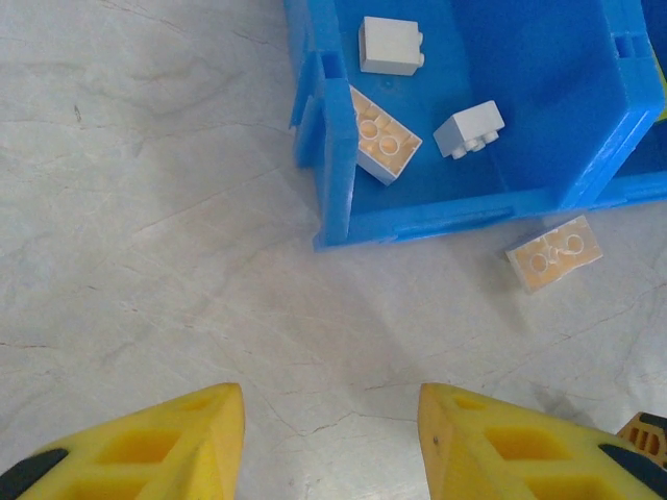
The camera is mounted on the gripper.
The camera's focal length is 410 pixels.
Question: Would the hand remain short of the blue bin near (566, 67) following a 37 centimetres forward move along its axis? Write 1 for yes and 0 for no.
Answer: 0

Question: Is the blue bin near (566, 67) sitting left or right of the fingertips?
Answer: right

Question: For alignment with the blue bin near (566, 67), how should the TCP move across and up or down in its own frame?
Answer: right by 12.6 centimetres, up by 6.6 centimetres

